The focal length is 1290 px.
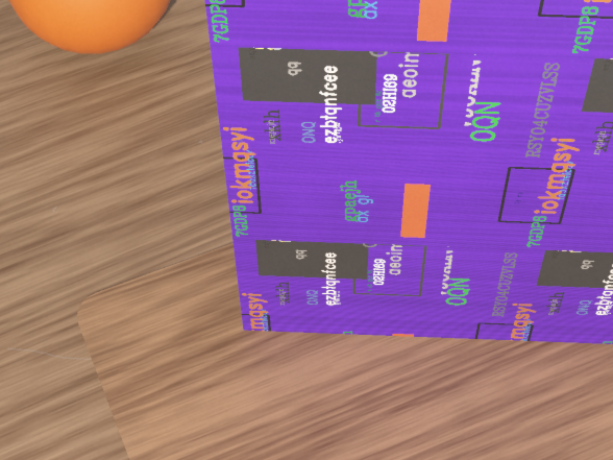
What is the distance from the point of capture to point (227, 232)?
0.581 meters

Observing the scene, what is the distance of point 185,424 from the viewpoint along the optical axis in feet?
1.735

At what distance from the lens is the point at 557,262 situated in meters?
0.493

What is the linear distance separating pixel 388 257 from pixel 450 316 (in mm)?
52

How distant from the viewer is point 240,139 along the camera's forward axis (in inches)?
17.27

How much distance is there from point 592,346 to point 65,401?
22.2 centimetres

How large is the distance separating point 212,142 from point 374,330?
0.128 m

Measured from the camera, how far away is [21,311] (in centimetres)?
56.0

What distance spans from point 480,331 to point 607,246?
0.080 m

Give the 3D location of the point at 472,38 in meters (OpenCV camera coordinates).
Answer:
(0.050, -0.058, 0.390)

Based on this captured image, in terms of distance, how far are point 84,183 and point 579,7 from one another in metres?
0.289

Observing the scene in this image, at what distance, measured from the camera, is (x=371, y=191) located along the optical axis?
460mm

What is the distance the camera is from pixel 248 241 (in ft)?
1.615

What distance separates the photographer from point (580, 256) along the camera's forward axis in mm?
489

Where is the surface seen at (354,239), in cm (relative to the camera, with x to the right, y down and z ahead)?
(1.8, 0.4, 48.7)

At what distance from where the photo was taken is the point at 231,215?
1.568ft

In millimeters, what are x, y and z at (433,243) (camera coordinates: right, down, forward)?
(48, 5, 487)
